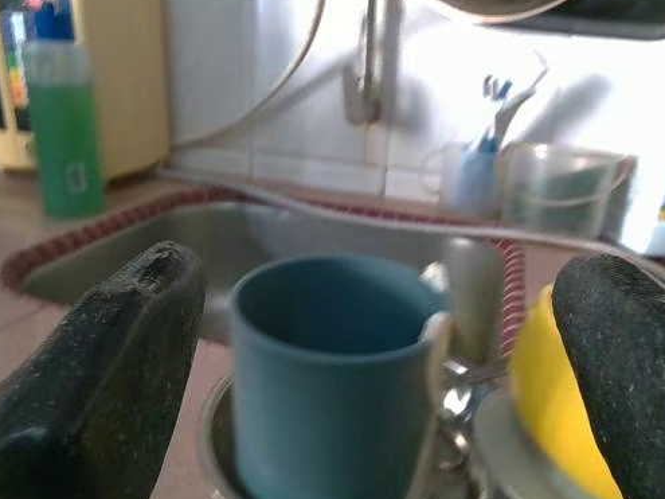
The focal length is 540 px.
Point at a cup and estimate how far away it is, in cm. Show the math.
Location: (306, 406)
Edges: (234, 400), (439, 400)
Apparent size = 439 - 234 = 205 px
Real size ≈ 7.0 cm
Depth = focal length * real size / apparent size = 540 * 7.0 / 205 = 18.4 cm
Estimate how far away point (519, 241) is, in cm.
55.0
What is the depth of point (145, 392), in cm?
7.2
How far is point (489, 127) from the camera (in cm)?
56.1
